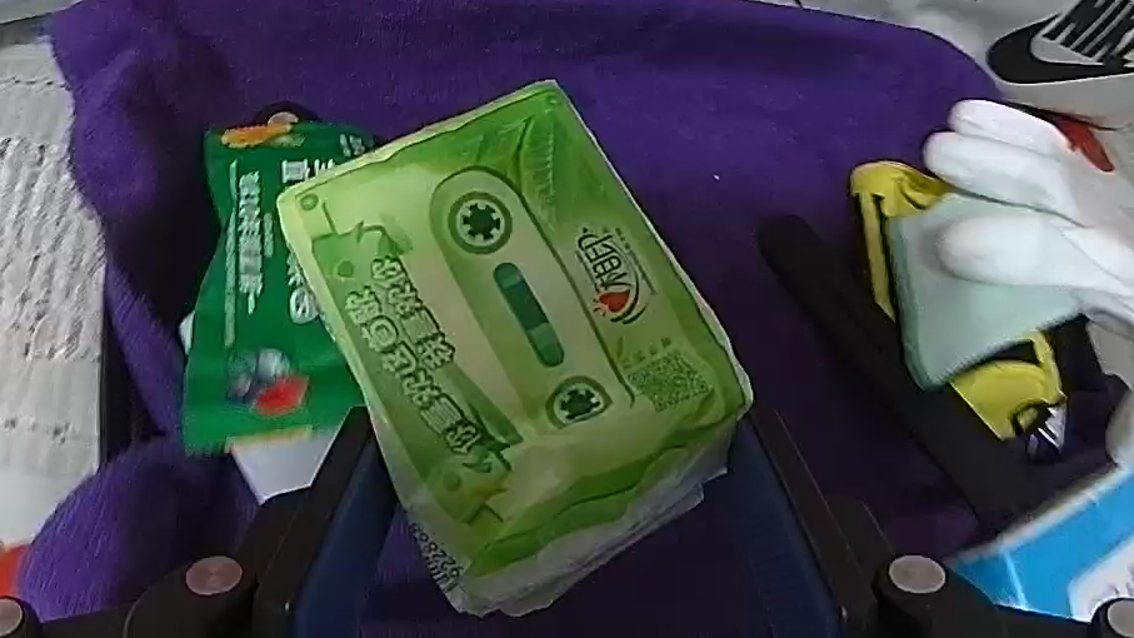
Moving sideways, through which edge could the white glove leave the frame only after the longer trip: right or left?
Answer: left
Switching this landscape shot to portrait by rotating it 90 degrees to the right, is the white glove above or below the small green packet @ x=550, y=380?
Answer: below
